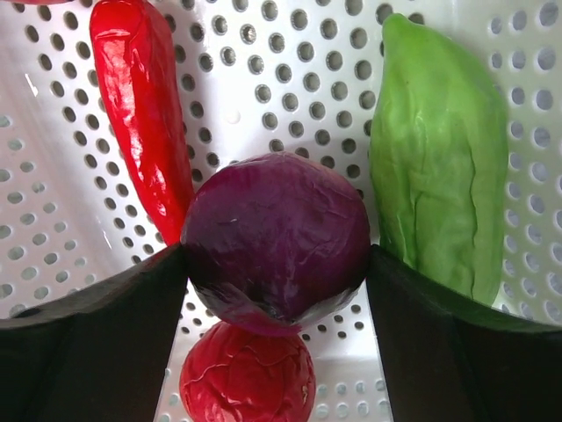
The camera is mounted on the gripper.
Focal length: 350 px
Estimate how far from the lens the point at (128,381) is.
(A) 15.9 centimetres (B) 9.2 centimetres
(B) 9.2 centimetres
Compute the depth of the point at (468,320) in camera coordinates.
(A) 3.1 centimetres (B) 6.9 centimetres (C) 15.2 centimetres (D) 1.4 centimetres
(B) 6.9 centimetres
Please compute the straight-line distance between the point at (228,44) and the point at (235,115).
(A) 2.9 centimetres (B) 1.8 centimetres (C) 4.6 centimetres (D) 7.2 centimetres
(A) 2.9 centimetres
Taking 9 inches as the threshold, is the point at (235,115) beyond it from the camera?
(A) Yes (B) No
(B) No
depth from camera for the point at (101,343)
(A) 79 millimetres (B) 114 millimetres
(A) 79 millimetres
